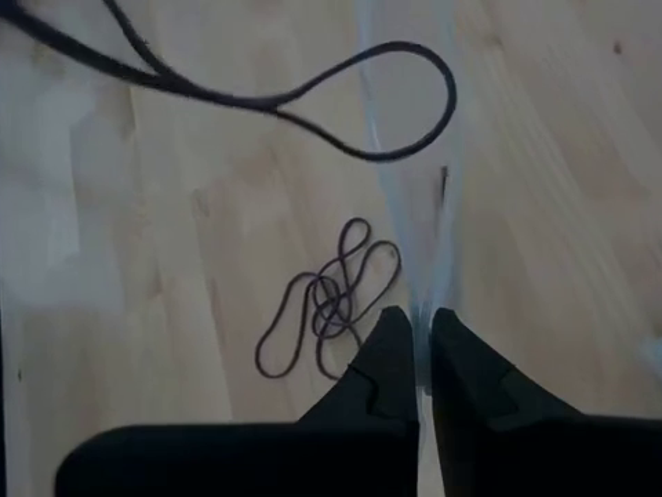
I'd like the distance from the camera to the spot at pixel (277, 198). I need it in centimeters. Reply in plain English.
In camera coordinates, the spot at pixel (277, 198) has a depth of 33.0 cm.
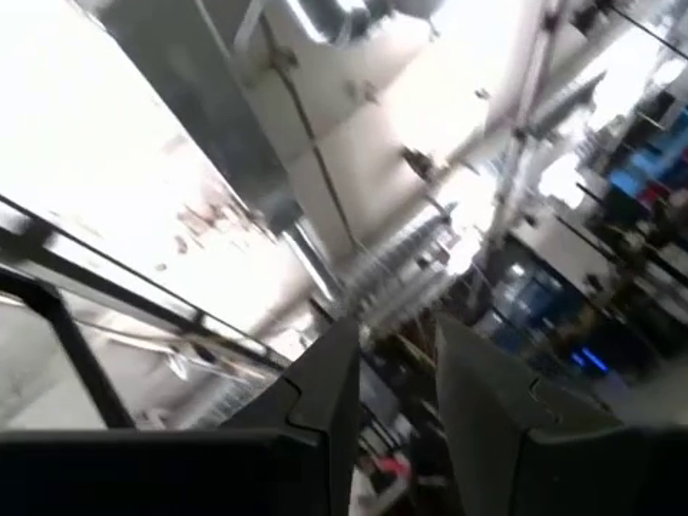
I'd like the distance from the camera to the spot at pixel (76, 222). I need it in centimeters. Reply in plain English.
In camera coordinates, the spot at pixel (76, 222) has a depth of 238.0 cm.
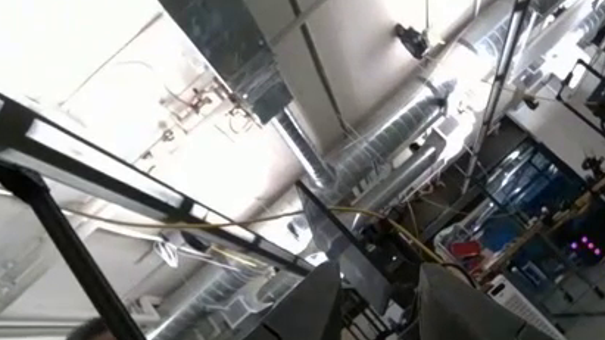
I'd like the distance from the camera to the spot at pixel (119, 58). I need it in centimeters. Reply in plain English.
In camera coordinates, the spot at pixel (119, 58) has a depth of 254.3 cm.
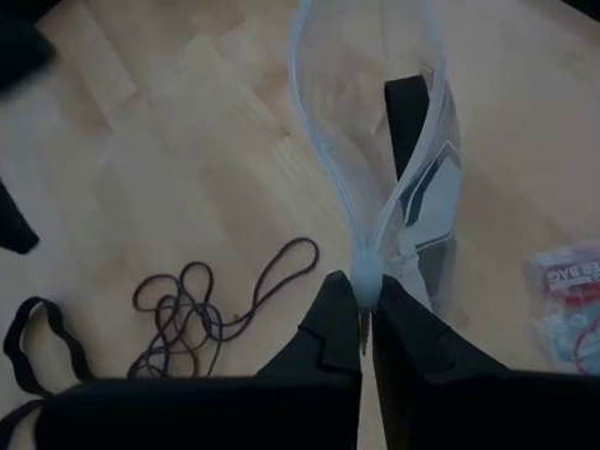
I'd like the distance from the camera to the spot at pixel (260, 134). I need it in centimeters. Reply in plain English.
In camera coordinates, the spot at pixel (260, 134) has a depth of 33.9 cm.
